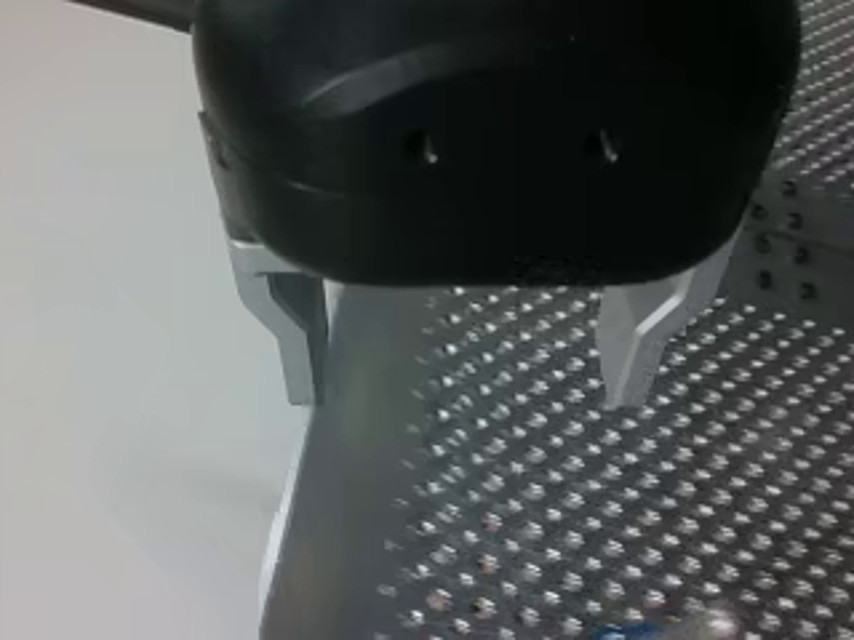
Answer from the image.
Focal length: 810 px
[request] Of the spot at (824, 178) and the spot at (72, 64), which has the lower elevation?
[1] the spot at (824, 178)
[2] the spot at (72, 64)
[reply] [2]
